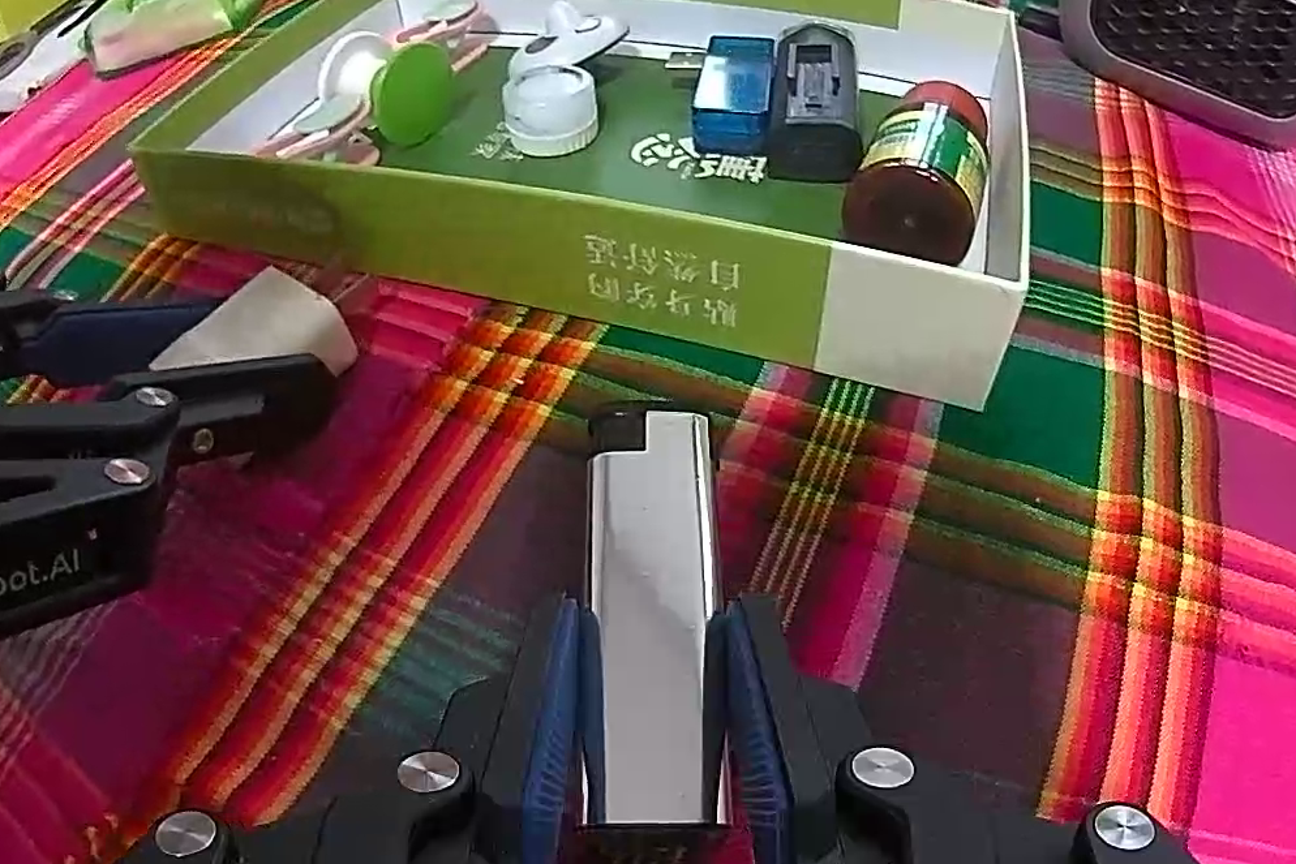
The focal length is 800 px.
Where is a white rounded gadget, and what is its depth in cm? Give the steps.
Pixel: (550, 103)
Opposite edges: (505, 114), (598, 108)
Apparent size = sqrt((598 - 505)^2 + (114 - 108)^2) = 93 px
Physical size: about 2.7 cm
Distance from the camera = focal length * physical size / apparent size = 800 * 2.7 / 93 = 23.2 cm
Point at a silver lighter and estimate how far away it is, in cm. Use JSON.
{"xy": [651, 714], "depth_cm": 11.1}
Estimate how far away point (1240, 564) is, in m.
0.129
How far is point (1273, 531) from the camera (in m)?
0.132
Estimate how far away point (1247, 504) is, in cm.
13.7
